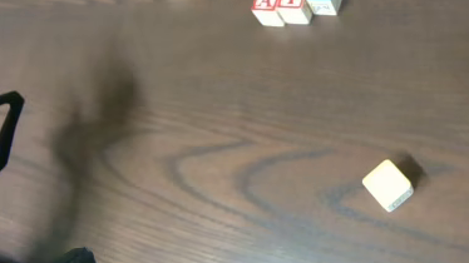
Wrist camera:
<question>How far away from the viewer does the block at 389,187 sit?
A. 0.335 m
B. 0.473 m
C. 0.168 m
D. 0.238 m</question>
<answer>A</answer>
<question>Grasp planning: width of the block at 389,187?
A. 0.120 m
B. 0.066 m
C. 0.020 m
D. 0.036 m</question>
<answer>D</answer>
